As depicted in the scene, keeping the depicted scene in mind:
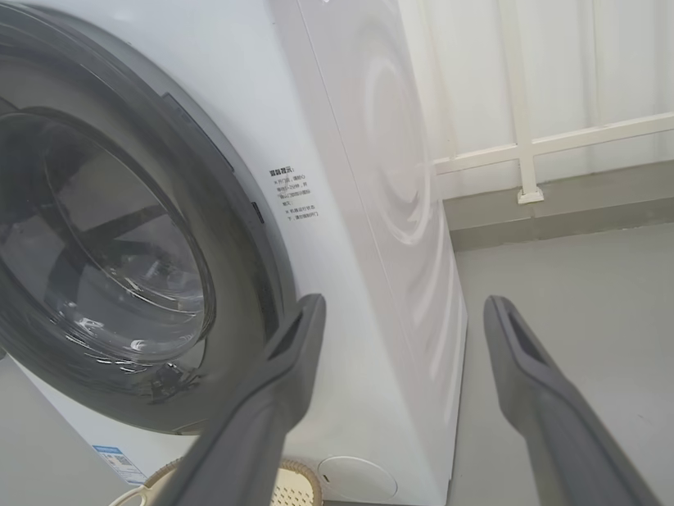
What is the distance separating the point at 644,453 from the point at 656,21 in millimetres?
1150

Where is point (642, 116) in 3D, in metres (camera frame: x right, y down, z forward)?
(0.919, -0.420, 1.115)

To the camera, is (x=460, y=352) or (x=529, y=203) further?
(x=529, y=203)

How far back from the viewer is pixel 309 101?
0.330m

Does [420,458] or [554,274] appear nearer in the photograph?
[420,458]

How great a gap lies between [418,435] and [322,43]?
42.6cm

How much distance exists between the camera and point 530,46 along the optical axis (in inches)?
45.76

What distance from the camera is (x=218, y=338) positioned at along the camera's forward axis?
1.443 ft

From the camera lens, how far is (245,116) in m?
0.336

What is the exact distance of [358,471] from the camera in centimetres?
52.8

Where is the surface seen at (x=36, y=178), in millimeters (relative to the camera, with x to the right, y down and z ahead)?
(-348, -86, 509)

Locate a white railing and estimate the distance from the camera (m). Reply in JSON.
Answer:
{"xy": [648, 120], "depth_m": 1.096}

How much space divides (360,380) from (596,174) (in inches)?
49.20

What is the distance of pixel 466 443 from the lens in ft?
2.041

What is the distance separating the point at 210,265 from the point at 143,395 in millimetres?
285

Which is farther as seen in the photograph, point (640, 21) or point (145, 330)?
point (640, 21)

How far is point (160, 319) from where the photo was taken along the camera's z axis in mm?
571

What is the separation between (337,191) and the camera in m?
0.352
